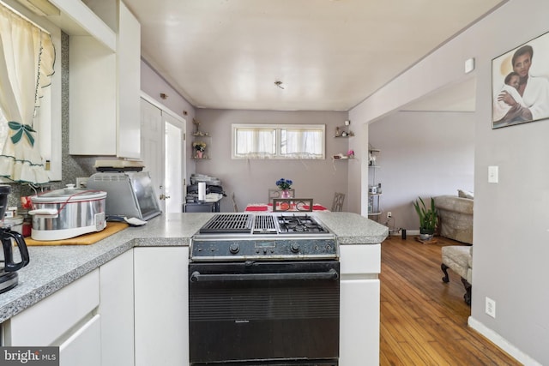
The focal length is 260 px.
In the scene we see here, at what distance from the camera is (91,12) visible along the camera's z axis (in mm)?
1475

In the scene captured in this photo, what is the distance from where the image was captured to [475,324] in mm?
2039

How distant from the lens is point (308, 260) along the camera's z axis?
129 cm

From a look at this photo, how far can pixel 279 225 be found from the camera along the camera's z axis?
1549 millimetres

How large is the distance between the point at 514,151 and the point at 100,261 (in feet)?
8.03

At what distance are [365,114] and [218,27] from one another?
116 inches

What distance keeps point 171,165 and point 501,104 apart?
3871mm

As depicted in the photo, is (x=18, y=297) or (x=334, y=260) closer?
(x=18, y=297)

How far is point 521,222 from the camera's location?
5.47ft

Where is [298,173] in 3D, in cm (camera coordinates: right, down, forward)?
(47, -19, 514)

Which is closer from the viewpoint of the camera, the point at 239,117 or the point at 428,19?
the point at 428,19

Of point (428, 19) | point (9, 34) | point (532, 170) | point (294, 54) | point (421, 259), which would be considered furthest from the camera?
point (421, 259)

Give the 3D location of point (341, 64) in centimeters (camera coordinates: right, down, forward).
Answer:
(76, -133, 292)

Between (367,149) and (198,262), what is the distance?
3.92 m

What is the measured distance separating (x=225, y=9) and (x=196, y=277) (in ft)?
6.15

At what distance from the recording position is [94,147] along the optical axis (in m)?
1.63

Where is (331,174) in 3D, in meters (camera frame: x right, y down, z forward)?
(1.14, -0.17, 5.20)

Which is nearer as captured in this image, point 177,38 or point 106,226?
point 106,226

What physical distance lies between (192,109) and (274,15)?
3.15 meters

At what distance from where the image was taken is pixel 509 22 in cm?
175

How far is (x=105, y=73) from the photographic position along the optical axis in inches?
64.6

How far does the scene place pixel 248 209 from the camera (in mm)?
3594

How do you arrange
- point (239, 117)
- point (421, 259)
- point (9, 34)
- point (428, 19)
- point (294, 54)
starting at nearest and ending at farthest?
point (9, 34)
point (428, 19)
point (294, 54)
point (421, 259)
point (239, 117)
